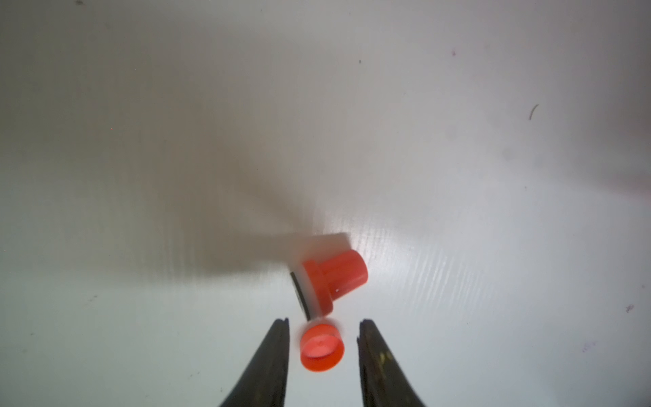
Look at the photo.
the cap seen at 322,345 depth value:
13.5cm.
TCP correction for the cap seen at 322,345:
0.1cm left; 4.3cm down.
